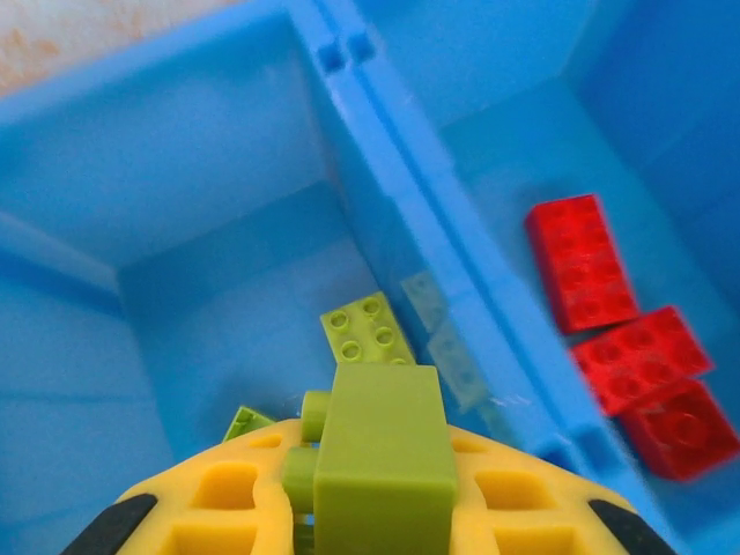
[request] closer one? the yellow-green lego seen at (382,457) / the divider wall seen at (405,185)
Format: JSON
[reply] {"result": "yellow-green lego"}
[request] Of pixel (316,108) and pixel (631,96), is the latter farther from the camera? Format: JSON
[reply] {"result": true}
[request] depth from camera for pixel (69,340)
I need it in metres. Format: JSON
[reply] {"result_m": 0.182}
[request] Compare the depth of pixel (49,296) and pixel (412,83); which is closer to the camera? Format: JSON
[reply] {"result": "pixel (49,296)"}
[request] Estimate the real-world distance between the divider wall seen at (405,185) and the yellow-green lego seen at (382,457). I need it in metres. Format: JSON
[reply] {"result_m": 0.084}
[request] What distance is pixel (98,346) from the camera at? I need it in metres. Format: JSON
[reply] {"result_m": 0.200}
